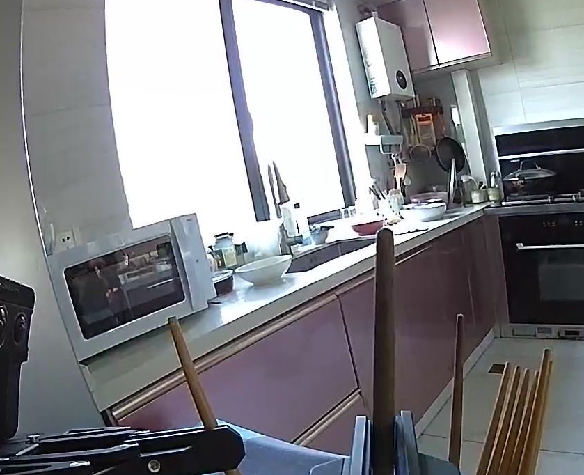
<question>What's nearer the camera in this picture, the white countertop seen at (308, 288) or the dark range hood seen at (569, 142)?</question>
<answer>white countertop</answer>
<question>Checking: how far is point (533, 191) from my camera right now (metres)? Digits only.</question>
<answer>1.97</answer>
<question>I'd like to know the distance between the white countertop seen at (308, 288) and the microwave seen at (133, 281). Give it in metres. Digits only.</question>
<answer>0.42</answer>
<question>Which has the lower depth value, the microwave seen at (133, 281) or point (369, 107)?</question>
<answer>microwave seen at (133, 281)</answer>
<question>Point (222, 10) is how far from point (285, 245) (metres)? Digits only.</question>
<answer>1.14</answer>
<question>Along the viewing direction, how far away is point (35, 429) (metres)? Digits only.</question>
<answer>0.51</answer>
<question>Need the farther of point (48, 226) and point (443, 407) from the camera.</question>
<answer>point (443, 407)</answer>
